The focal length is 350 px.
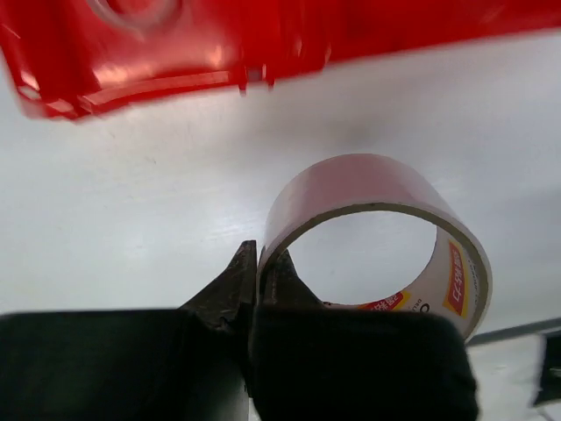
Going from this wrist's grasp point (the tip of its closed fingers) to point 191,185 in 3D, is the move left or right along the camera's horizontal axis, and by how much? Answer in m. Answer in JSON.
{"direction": "left", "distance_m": 0.064}

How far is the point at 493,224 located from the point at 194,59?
0.940 ft

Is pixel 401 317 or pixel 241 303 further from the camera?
pixel 241 303

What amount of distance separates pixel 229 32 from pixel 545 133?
26.5 cm

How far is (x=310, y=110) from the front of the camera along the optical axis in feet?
0.847

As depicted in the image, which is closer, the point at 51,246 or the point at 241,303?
the point at 241,303

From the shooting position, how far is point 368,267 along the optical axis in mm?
313

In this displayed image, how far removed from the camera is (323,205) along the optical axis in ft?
0.365

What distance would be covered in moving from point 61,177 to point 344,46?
22.5 centimetres

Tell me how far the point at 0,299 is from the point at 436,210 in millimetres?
351

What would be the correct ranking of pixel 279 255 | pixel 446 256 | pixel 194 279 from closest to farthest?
pixel 279 255
pixel 446 256
pixel 194 279

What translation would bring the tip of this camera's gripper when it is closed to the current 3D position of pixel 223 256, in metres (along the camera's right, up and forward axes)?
(-0.043, -0.020, 0.147)

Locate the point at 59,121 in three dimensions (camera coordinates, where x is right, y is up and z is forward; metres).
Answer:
(-0.159, 0.066, 0.245)

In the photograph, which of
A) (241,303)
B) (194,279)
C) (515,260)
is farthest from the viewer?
(515,260)

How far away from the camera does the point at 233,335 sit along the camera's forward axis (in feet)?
0.170

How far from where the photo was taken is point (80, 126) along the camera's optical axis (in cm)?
24.8

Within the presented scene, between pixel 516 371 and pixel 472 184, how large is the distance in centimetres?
23.2

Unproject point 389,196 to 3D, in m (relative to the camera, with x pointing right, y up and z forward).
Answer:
(0.035, 0.006, 0.110)

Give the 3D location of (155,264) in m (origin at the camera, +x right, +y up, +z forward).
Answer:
(-0.107, -0.043, 0.293)

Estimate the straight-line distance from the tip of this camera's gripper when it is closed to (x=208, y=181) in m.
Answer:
0.138

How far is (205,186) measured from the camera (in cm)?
27.3

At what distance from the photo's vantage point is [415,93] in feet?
0.855

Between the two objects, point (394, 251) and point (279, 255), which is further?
point (394, 251)

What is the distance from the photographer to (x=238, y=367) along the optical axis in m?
0.061

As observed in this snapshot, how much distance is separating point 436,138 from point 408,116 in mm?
31

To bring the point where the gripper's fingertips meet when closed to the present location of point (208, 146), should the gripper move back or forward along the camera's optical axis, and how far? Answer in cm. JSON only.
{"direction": "forward", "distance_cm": 11.2}

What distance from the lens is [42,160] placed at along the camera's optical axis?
0.254 m
